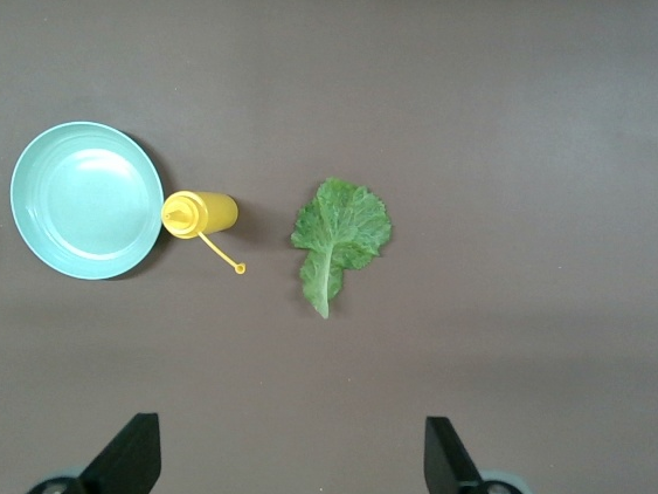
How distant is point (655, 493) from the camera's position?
2.024ft

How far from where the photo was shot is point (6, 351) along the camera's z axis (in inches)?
24.56

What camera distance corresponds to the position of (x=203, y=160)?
1.923 feet

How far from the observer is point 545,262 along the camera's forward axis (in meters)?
0.588

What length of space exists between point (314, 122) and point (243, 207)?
0.467 feet

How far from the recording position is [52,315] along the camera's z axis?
616mm

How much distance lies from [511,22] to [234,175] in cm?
39.0

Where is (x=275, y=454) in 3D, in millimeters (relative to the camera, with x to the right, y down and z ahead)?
(-76, 295, 630)

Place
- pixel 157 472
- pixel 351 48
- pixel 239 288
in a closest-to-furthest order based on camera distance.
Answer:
pixel 157 472 < pixel 351 48 < pixel 239 288

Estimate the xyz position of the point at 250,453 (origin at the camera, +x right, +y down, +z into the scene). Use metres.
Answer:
(-0.111, 0.294, 0.631)

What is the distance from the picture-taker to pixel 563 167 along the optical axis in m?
0.574

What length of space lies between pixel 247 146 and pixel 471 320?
0.371 metres

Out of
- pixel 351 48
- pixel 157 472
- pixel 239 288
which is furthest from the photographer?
pixel 239 288

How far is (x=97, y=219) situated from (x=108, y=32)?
0.237 meters

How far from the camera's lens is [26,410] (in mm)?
633

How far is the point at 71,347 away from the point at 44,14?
43.5 cm

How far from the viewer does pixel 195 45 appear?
57.1 centimetres

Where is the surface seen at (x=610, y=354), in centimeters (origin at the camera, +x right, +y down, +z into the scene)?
(37.7, 14.3, 59.8)

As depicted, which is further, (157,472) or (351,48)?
(351,48)

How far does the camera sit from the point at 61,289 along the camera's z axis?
2.007 feet

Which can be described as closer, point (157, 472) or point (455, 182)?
point (157, 472)

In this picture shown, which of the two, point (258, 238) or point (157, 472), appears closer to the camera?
point (157, 472)

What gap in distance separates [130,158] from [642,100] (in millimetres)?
645
